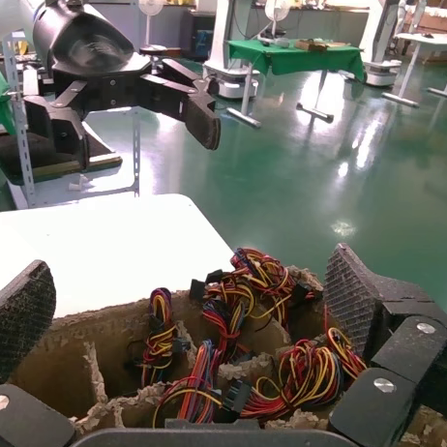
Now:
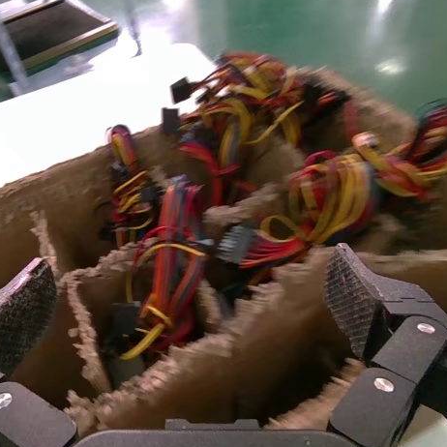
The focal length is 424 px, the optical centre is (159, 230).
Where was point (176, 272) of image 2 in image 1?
[195, 412]
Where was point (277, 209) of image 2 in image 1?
[266, 372]
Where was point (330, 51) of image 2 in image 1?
[295, 213]
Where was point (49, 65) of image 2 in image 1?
[55, 177]
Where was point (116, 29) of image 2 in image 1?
[120, 160]
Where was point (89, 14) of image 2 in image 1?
[99, 141]
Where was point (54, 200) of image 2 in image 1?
[100, 334]
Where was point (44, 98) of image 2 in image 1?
[57, 215]
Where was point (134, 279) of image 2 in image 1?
[159, 411]
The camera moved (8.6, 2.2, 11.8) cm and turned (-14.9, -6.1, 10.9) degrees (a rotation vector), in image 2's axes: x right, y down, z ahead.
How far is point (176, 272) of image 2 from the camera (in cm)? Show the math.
In image 1: (195, 412)
Lens distortion: small
With the camera's turn undone = (195, 412) rotated by (14.9, 6.1, -10.9) degrees = (259, 281)
Parallax in x = 259 - 176 = 83 px
Pixels from centre = 259 - 159 = 100 px
Depth = (focal length × move right - pixels from centre × move ahead) / parallax = (424 × 8.6 - 100 × 11.8) / 83 = (3646.4 - 1180) / 83 = 2466.4 / 83 = 29.7 cm
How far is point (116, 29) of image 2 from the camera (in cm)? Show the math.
In image 1: (120, 160)
Lens distortion: small
With the camera's turn undone = (120, 160) rotated by (14.9, 6.1, -10.9) degrees = (139, 45)
Parallax in x = 139 - 116 = 23 px
Pixels from centre = 139 - 159 = -20 px
Depth = (focal length × move right - pixels from centre × move ahead) / parallax = (424 × 8.6 - (-20) × 11.8) / 23 = (3646.4 - (-236)) / 23 = 3882.4 / 23 = 168.8 cm
